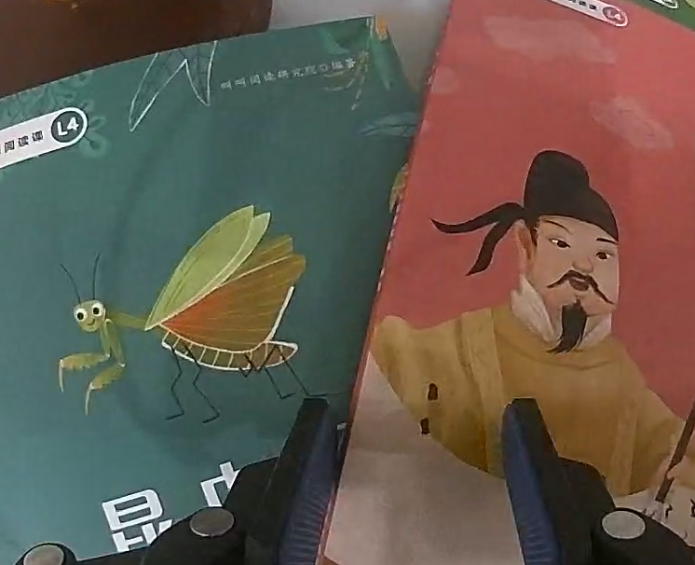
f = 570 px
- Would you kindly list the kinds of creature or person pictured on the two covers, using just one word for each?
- Mantis, man
- Judging from the image, how far is the red book at [592, 225] from the point at [515, 438]? No need to be exact.
- 7 centimeters
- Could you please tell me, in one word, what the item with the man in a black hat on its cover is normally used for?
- Reading
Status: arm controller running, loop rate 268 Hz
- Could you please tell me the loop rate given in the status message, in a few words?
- 268 Hz
- From the camera's point of view, is the red book at [592, 225] more than 8 centimeters away?
- Yes
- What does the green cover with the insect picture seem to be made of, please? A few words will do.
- Printed paper or card
